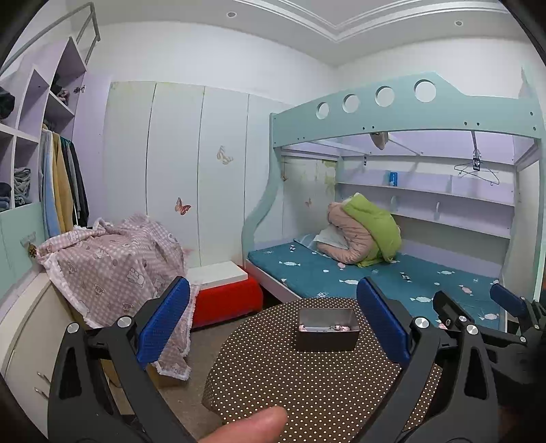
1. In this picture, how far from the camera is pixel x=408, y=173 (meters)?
~1.581 meters
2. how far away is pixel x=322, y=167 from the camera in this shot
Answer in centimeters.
~213.8 centimeters
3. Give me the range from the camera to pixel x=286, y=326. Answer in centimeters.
~51.6 centimeters
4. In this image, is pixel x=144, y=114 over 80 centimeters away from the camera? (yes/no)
yes
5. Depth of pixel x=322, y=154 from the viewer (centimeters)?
~207.0 centimeters
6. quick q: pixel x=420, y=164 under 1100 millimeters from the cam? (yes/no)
no
